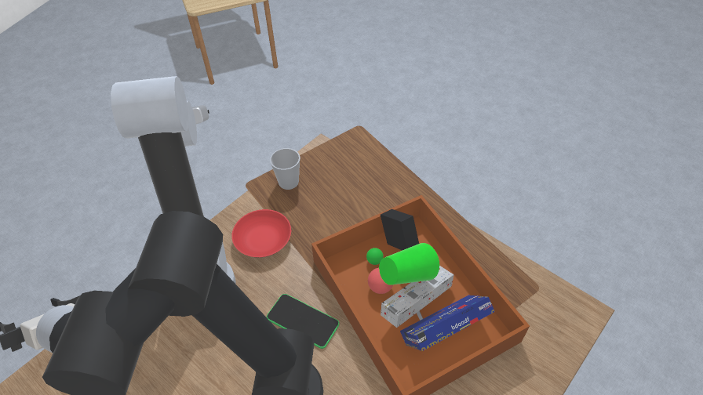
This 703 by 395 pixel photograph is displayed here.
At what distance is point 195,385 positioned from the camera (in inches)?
43.66

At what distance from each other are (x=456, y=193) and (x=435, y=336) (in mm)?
1520

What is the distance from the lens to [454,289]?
4.062 ft

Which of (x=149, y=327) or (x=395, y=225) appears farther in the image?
(x=395, y=225)

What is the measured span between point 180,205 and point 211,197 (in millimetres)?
1532

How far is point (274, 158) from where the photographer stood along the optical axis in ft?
4.64

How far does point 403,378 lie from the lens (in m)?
1.11

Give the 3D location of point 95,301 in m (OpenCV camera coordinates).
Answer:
(-0.328, 0.133, 0.692)

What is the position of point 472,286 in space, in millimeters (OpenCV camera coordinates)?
(278, 204, 1243)

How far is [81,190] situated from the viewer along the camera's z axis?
2585 mm

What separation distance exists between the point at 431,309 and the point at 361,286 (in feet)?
0.55

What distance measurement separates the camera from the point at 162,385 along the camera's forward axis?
1109 mm

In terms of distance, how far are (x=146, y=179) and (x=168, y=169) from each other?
5.758ft

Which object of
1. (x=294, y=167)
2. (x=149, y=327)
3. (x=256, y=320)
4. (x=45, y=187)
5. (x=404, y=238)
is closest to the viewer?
(x=149, y=327)

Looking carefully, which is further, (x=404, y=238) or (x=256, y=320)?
(x=404, y=238)

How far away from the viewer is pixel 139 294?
0.69 m

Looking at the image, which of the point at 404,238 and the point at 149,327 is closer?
the point at 149,327

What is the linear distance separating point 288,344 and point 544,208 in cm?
183.3

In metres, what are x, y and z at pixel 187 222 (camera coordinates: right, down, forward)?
(-0.220, 0.034, 0.725)

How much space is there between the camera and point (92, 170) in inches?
105.13

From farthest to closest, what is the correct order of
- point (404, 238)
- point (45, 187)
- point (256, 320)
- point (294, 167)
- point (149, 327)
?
point (45, 187)
point (294, 167)
point (404, 238)
point (256, 320)
point (149, 327)

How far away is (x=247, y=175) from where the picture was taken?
8.625 ft

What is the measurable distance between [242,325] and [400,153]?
1981mm
